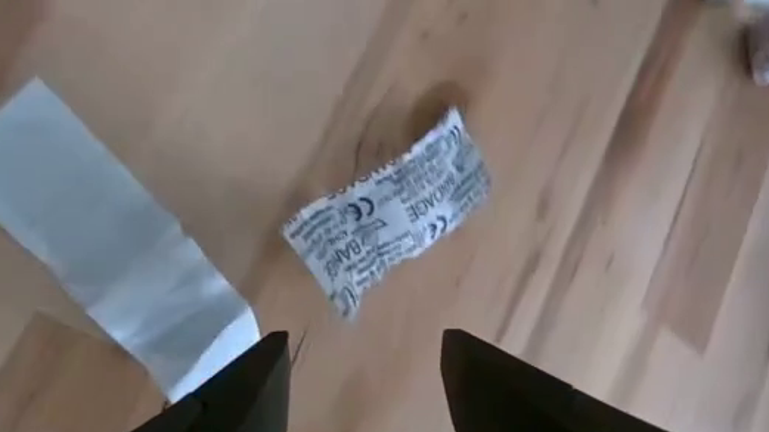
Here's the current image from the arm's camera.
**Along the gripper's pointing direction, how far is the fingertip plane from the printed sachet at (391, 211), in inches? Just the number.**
1.3

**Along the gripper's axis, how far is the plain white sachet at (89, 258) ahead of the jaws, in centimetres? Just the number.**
0.8

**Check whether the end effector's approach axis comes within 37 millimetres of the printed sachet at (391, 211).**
yep

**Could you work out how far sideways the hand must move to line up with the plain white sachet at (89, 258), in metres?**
left: 0.066

